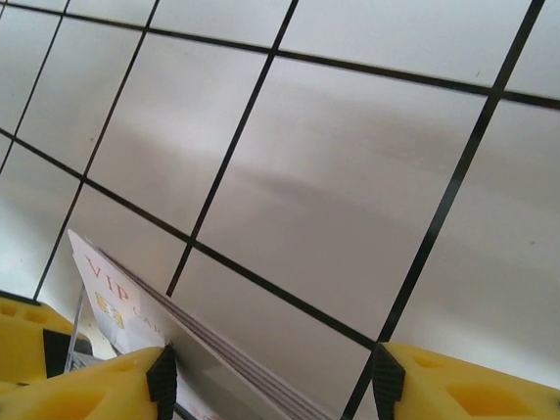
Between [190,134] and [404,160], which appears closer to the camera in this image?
[404,160]

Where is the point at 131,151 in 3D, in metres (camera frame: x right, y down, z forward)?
(-0.086, -0.034, 0.222)

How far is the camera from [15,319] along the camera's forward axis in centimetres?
15.8

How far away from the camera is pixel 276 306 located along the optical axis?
0.16 m

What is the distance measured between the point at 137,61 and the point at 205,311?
0.16m

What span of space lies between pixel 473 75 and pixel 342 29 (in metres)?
0.06

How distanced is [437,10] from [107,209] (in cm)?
19.2

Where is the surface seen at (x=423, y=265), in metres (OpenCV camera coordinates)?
(0.051, 0.020, 0.139)

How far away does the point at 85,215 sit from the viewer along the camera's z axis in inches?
9.07

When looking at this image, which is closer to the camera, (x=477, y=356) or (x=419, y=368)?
(x=419, y=368)

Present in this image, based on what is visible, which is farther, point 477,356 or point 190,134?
point 190,134

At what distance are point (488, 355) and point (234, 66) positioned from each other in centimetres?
16.7

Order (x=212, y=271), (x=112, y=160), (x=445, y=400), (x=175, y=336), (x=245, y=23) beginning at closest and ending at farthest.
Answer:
1. (x=445, y=400)
2. (x=175, y=336)
3. (x=212, y=271)
4. (x=245, y=23)
5. (x=112, y=160)

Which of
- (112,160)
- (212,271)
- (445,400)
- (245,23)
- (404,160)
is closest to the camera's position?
(445,400)

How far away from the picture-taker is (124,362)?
0.258 feet

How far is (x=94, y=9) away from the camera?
10.59 inches

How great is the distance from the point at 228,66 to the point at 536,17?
131 millimetres

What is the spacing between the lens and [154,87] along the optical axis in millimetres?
224

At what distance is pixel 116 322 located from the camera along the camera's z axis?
0.11 meters

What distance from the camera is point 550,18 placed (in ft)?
0.45

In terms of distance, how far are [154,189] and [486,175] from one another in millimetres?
157

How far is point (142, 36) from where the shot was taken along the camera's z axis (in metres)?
0.24

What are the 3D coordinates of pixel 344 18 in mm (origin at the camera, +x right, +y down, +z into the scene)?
(28, -85, 174)
